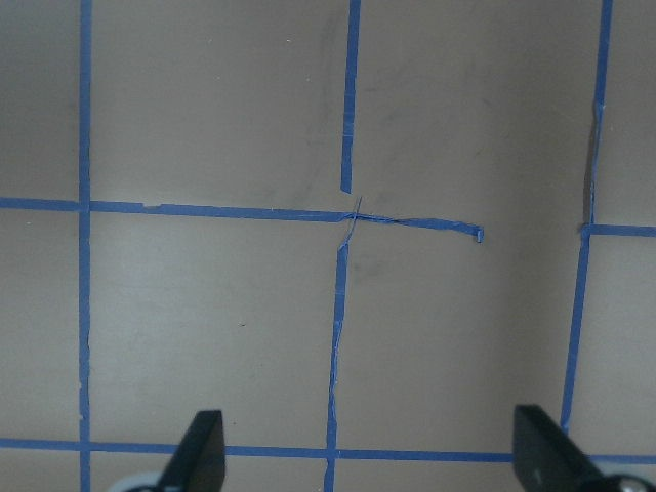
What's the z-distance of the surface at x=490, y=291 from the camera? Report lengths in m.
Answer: Depth: 0.47 m.
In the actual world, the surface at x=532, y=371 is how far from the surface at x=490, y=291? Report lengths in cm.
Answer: approx 10 cm
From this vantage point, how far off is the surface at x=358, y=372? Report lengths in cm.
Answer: 48 cm.
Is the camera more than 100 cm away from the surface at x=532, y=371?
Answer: No
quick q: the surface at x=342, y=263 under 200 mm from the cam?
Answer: No
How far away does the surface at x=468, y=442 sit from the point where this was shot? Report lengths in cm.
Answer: That's 49 cm.
